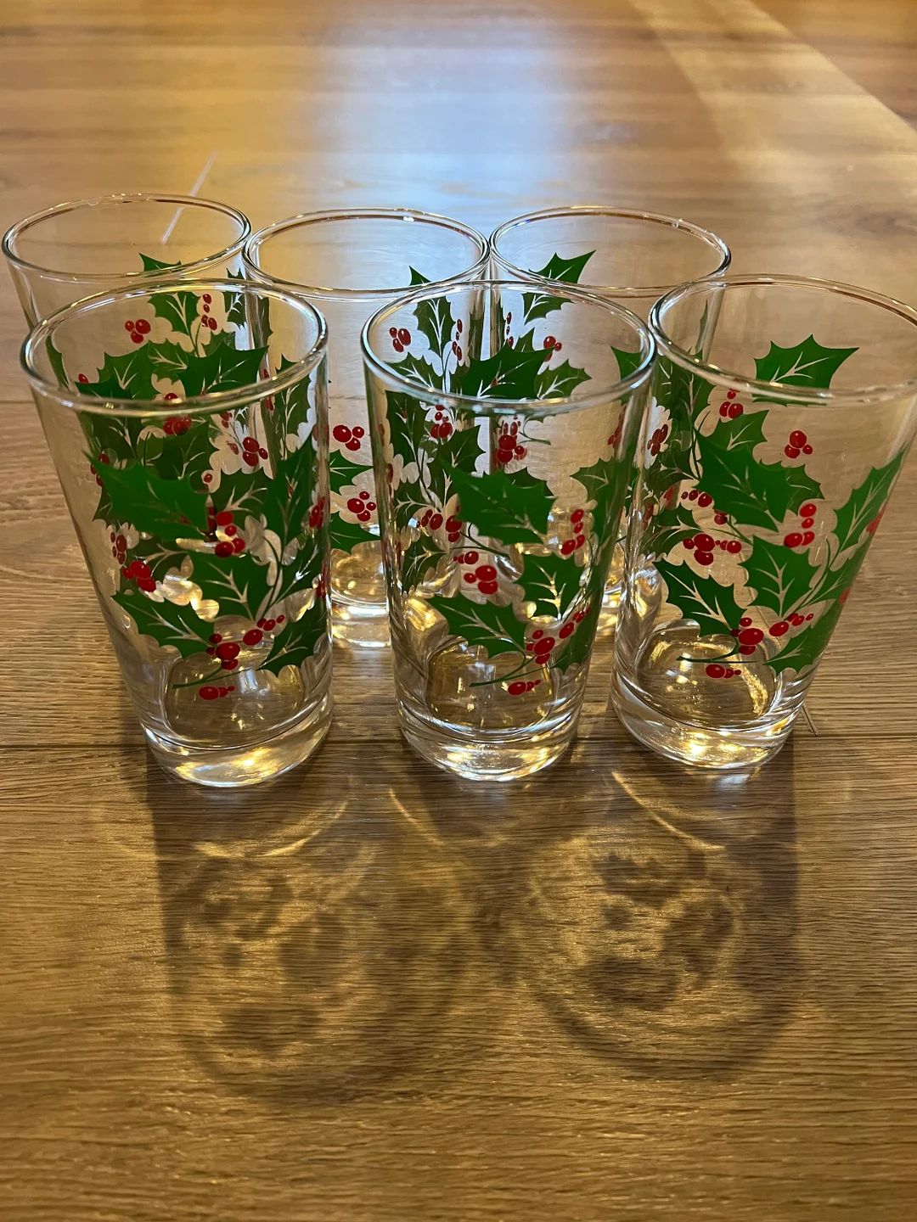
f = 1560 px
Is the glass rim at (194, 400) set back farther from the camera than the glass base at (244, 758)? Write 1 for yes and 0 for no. 0
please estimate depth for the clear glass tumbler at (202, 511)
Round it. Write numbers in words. Thirty-eight centimetres.
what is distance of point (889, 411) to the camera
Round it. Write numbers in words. Thirty-eight centimetres.
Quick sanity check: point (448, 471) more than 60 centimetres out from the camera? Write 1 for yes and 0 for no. 0
